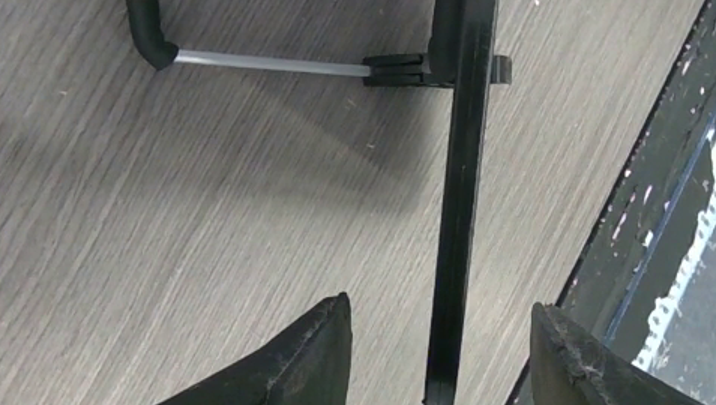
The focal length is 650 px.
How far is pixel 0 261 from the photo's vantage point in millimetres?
244

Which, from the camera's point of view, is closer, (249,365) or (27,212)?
(249,365)

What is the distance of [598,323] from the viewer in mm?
428

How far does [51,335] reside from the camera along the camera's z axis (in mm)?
257

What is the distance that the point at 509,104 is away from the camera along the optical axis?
0.351 m

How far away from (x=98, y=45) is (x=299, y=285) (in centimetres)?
12.8

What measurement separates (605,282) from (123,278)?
30.5 cm

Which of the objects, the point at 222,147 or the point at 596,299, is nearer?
the point at 222,147

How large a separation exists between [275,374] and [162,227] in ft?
0.606

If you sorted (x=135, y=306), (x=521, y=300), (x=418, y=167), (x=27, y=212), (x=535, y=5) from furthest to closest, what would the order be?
(x=521, y=300) > (x=535, y=5) > (x=418, y=167) > (x=135, y=306) > (x=27, y=212)

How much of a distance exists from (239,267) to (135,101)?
80mm

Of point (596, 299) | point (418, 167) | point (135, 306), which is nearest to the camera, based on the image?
point (135, 306)

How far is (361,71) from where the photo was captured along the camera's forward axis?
11.78 inches

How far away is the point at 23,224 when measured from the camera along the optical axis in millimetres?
246

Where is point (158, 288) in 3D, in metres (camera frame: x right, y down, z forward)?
(-0.079, 0.035, 0.274)

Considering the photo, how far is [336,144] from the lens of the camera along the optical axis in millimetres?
302

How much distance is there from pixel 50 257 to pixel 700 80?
1.366ft

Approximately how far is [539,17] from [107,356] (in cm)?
26.9

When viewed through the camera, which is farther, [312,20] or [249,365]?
[312,20]

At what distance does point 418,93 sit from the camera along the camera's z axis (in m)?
0.319

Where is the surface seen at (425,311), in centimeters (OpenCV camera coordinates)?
(3.7, 5.9, 34.8)

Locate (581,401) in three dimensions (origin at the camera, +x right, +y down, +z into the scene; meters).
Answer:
(0.030, 0.027, 0.083)

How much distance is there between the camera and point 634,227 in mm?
431
